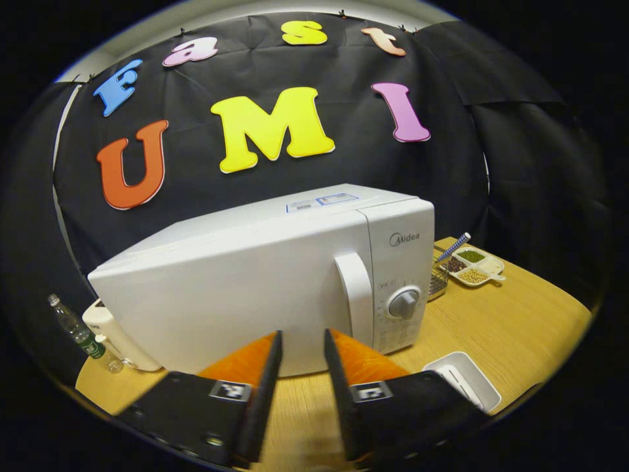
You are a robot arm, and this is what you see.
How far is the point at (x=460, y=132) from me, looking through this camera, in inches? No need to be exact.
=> 23
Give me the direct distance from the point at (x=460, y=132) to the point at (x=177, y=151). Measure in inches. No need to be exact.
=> 40
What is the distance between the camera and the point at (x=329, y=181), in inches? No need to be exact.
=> 24
